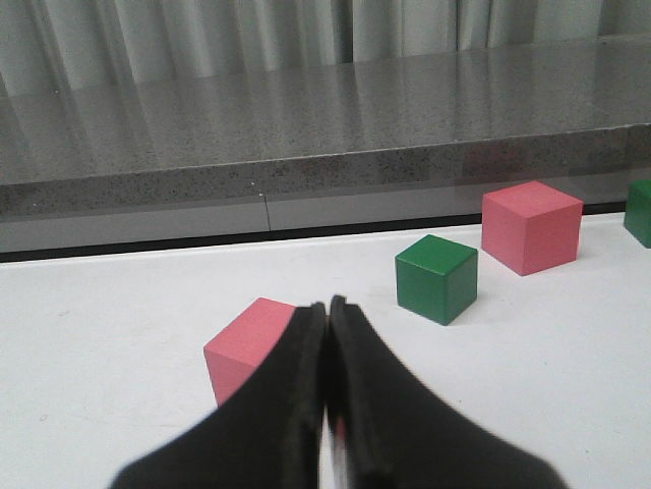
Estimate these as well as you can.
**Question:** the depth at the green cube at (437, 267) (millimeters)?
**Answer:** 390 millimeters

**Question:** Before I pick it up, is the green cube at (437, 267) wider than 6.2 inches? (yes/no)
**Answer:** no

